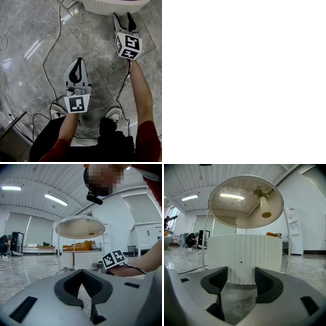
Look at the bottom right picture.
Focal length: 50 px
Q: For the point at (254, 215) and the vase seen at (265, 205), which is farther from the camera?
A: The point at (254, 215)
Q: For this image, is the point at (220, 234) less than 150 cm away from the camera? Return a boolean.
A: False
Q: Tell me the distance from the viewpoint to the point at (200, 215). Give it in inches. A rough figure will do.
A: Approximately 99 in
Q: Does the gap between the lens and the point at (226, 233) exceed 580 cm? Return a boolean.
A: False
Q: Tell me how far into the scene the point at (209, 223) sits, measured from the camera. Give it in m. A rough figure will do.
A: Approximately 2.83 m
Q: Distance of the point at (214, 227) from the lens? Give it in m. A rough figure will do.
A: Approximately 2.97 m
